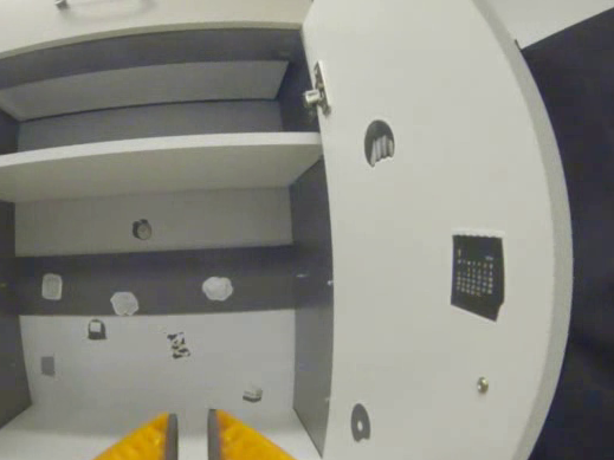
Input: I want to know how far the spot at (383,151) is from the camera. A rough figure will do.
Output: 28 centimeters.
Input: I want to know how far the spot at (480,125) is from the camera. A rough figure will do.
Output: 17 centimeters.
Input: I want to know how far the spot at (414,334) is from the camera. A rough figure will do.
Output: 24 centimeters.
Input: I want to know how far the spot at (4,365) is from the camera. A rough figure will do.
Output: 46 centimeters.
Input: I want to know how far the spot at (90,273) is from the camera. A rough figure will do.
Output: 58 centimeters.
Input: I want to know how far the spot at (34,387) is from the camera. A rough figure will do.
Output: 53 centimeters.
